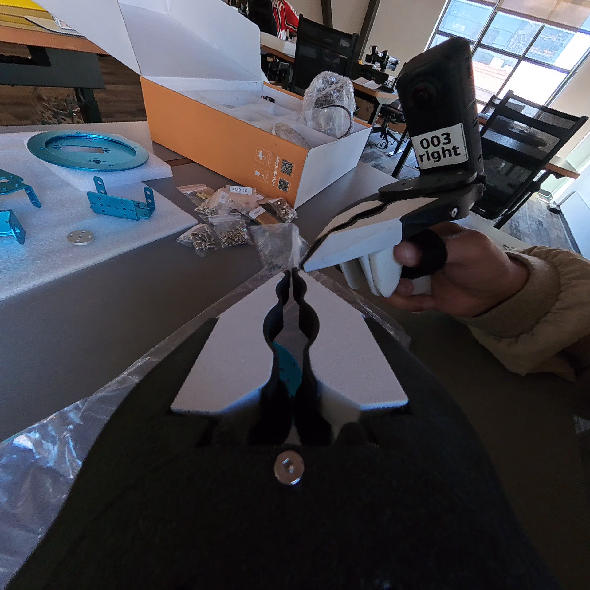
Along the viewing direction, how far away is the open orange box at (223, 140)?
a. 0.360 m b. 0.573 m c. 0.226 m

a

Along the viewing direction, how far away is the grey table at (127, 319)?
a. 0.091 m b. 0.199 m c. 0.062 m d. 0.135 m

b

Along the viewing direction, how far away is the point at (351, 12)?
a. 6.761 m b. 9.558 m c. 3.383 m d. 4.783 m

d

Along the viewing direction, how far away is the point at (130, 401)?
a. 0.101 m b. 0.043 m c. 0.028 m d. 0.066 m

d

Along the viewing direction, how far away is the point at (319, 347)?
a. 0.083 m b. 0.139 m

a

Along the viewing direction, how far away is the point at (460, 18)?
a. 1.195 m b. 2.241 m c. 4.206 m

c

